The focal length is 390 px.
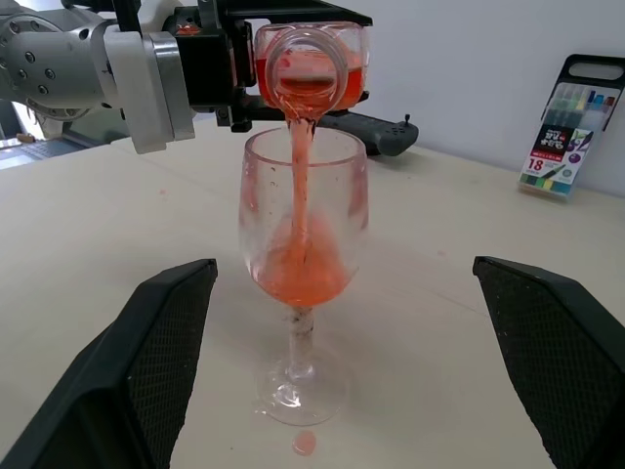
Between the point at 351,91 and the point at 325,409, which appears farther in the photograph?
the point at 325,409

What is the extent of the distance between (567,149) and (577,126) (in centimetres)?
3.3

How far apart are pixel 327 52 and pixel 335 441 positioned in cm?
21.7

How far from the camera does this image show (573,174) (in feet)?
1.670

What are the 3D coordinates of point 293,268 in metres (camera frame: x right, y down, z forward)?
(-0.007, 0.017, 0.193)

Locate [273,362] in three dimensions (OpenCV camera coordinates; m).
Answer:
(-0.025, 0.094, 0.285)

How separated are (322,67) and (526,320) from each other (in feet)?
0.441

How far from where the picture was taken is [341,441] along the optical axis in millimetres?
235

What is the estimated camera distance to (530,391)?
0.257ft

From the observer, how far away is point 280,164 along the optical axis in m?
0.166

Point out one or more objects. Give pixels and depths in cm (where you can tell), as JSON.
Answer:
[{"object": "glass", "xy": [307, 233]}, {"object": "drink", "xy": [297, 269], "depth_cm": 19.3}]

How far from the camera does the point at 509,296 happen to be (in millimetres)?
88

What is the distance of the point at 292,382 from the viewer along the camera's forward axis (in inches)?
10.62

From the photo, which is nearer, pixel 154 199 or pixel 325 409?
pixel 325 409

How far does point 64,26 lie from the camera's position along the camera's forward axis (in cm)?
20.1

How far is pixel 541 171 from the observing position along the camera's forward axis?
1.739ft

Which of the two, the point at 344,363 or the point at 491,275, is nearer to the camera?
the point at 491,275
